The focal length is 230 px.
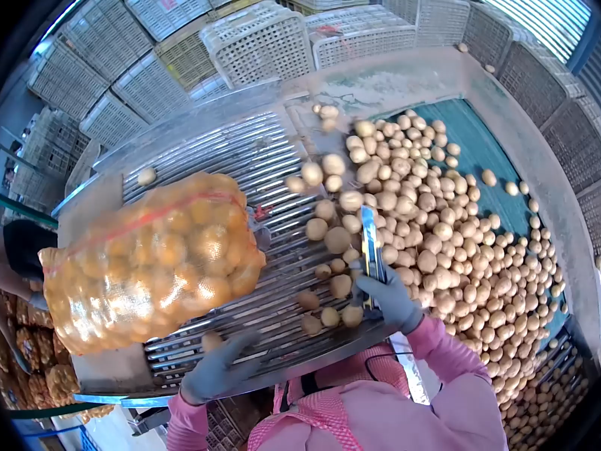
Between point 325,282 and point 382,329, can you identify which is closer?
point 382,329

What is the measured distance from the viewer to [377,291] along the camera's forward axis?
0.338 meters

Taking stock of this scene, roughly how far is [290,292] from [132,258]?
1.207ft

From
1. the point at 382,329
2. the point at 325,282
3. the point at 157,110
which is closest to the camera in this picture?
the point at 382,329

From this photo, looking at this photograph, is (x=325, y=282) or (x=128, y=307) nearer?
(x=128, y=307)

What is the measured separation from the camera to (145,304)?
0.341 meters

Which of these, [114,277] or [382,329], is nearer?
[114,277]

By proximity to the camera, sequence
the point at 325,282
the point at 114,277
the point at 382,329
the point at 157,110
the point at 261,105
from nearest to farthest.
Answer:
the point at 114,277 → the point at 382,329 → the point at 325,282 → the point at 261,105 → the point at 157,110

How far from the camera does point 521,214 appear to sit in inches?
24.78

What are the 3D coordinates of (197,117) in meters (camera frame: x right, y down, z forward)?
(-0.336, -0.348, 0.639)

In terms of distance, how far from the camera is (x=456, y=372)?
25.9 centimetres

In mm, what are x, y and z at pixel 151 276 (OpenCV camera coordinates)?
(-263, 86, 340)

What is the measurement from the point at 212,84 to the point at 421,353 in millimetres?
1326

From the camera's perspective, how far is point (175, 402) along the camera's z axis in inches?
9.86

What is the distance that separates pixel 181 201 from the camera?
0.401 m

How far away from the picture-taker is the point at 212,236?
37.7 cm

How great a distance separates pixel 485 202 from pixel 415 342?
0.686 meters

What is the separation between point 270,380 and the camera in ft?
1.207

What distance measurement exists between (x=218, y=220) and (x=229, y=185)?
10.6 centimetres

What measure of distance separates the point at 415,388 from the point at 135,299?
2.289ft

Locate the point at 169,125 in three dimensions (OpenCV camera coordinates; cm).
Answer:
(-43.4, -32.8, 62.8)

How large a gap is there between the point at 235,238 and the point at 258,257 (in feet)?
0.214

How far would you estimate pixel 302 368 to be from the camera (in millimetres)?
383
